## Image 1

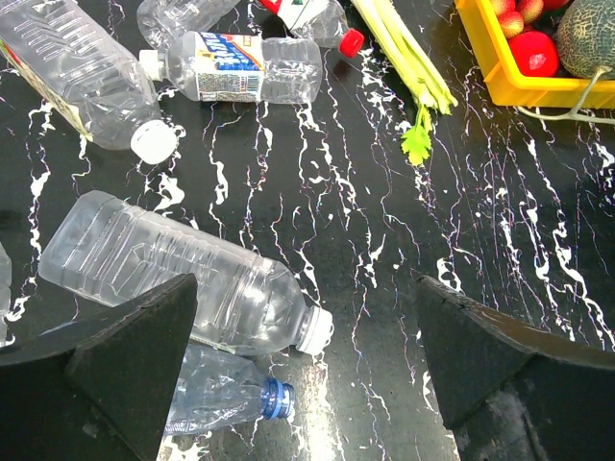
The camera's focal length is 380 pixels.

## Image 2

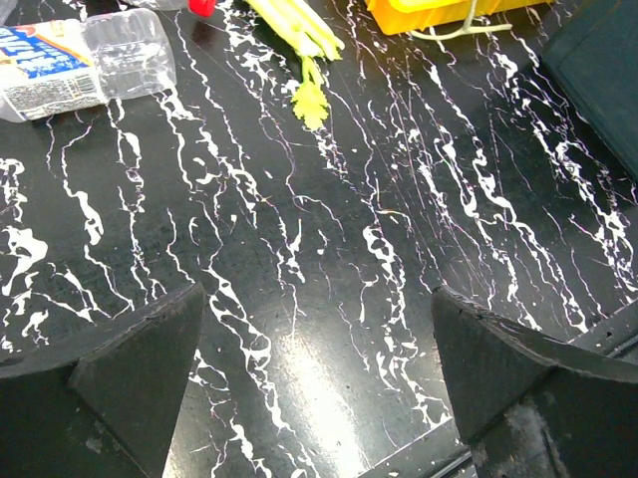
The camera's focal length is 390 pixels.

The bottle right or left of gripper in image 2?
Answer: Left.
